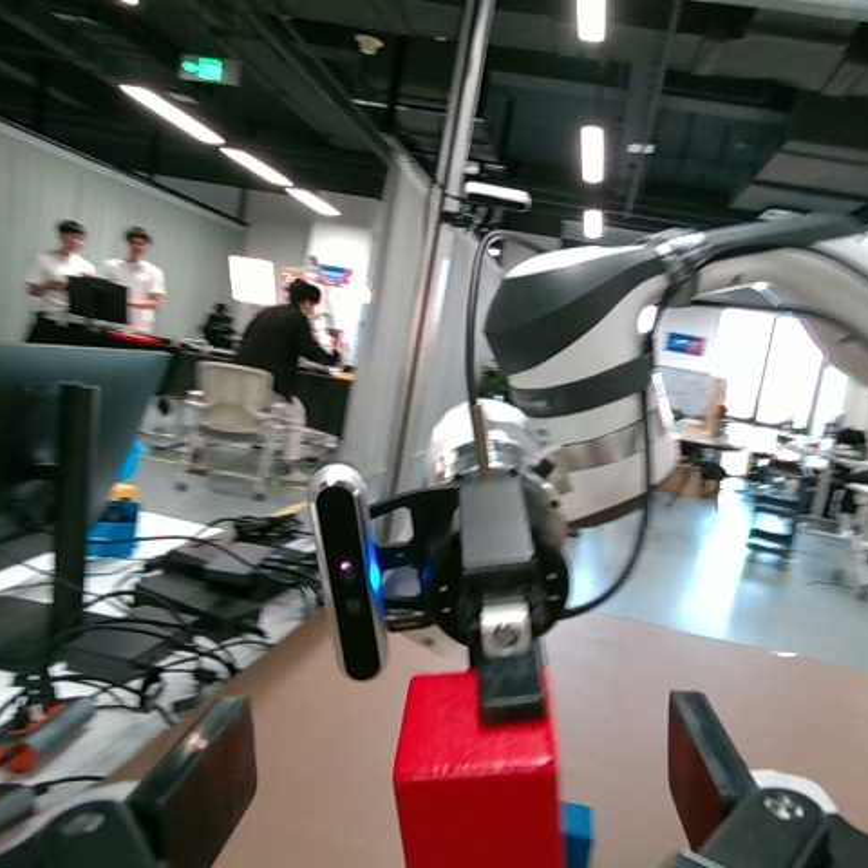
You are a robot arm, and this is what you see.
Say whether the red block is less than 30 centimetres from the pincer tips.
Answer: Yes.
